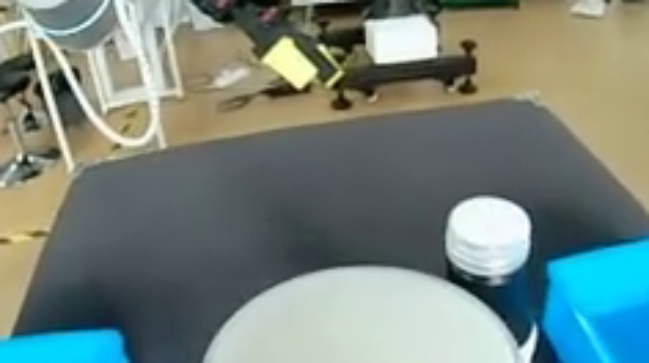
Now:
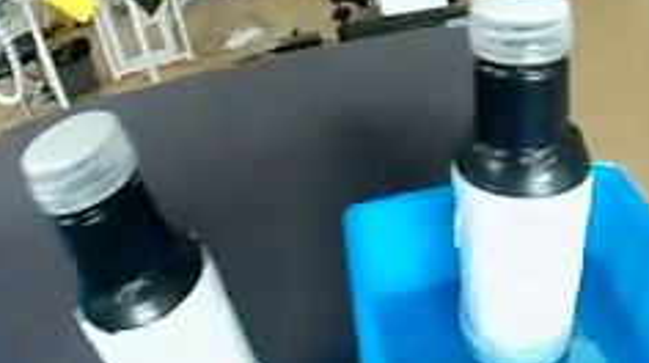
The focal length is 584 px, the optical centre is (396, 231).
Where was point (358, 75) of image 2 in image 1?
[458, 143]
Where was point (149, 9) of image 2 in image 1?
[322, 76]
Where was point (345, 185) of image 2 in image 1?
hidden
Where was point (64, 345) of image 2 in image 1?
out of view
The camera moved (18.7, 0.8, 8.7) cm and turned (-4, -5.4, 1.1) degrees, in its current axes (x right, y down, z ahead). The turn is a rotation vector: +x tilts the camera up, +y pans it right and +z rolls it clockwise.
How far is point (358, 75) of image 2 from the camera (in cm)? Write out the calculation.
Match in image 1: (458, 143)
Lens distortion: small
With the camera's turn undone = (458, 143) rotated by (4, 5.4, -1.1) degrees = (513, 97)
Disparity in x = 513 - 358 = 155 px
Pixels from centre = 513 - 396 = 117 px
Depth = (focal length * move right - pixels from centre * move ahead) / disparity = (584 * 18.7 - 117 * 8.7) / 155 = (10920.8 - 1017.9) / 155 = 9902.9 / 155 = 63.9 cm
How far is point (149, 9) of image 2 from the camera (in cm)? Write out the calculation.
Match in image 1: (322, 76)
Lens distortion: too large to triangulate
Depth by eye: about 44.1 cm
